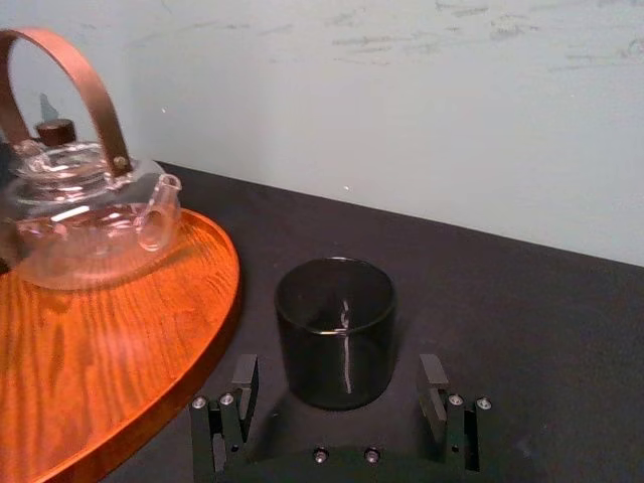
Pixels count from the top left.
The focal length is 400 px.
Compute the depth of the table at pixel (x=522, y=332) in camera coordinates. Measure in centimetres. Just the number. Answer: 26.6
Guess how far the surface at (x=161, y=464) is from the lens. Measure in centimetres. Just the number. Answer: 20.0
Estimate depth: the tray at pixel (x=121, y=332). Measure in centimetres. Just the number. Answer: 28.1
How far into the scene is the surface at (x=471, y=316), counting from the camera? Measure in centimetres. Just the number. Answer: 28.2
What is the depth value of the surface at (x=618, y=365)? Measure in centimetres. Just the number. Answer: 23.7
